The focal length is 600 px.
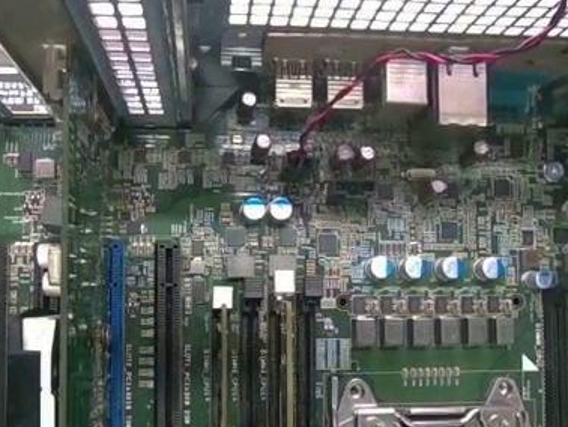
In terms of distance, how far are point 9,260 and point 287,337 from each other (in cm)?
10.2

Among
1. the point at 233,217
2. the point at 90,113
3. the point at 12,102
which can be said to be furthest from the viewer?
the point at 233,217

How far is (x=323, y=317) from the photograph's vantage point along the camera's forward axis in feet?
0.703

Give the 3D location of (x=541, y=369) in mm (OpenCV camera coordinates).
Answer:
(97, 58, 223)

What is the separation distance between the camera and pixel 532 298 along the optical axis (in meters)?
0.227

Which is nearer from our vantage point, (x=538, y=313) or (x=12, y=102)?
(x=12, y=102)

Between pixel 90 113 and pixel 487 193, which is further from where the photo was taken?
pixel 487 193

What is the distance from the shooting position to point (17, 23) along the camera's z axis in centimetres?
13.6

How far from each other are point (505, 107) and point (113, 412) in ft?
0.593

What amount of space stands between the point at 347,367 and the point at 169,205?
8.7cm

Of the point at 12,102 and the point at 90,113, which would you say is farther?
the point at 12,102

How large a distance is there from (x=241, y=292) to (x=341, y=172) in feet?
0.190

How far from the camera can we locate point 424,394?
215 mm

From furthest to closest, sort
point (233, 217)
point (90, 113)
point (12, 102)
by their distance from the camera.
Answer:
point (233, 217) → point (12, 102) → point (90, 113)

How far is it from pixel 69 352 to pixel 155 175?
0.091 metres

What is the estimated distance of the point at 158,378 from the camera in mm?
201

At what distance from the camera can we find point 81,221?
5.92 inches

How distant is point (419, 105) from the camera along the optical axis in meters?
0.204

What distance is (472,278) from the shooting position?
0.735 feet

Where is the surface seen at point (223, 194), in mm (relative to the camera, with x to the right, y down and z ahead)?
(-22, -7, 217)

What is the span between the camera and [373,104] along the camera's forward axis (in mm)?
211

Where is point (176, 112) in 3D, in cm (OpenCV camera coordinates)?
(-3.6, -3.4, 20.3)

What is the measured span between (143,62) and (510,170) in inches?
5.70
